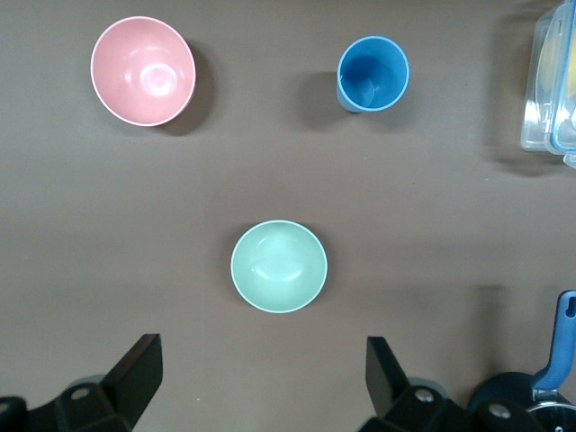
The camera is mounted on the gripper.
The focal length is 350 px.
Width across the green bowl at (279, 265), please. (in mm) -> 140 millimetres
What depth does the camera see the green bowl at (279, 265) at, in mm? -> 541 millimetres
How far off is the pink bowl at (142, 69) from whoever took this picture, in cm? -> 48.9 centimetres
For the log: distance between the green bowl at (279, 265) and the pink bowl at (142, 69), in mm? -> 347 millimetres
